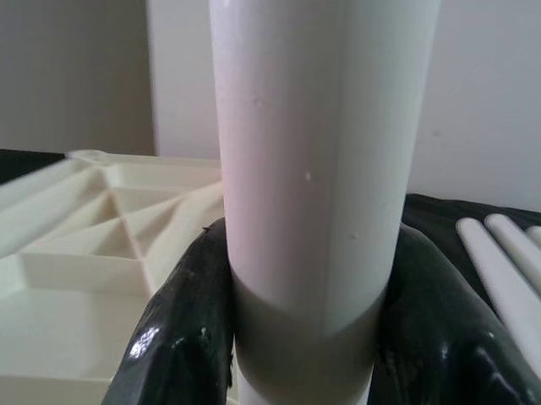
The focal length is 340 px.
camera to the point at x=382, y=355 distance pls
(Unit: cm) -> 6.7
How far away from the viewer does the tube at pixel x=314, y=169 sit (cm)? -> 5.4
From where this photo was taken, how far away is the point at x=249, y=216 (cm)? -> 6.0
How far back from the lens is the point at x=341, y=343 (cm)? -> 6.5
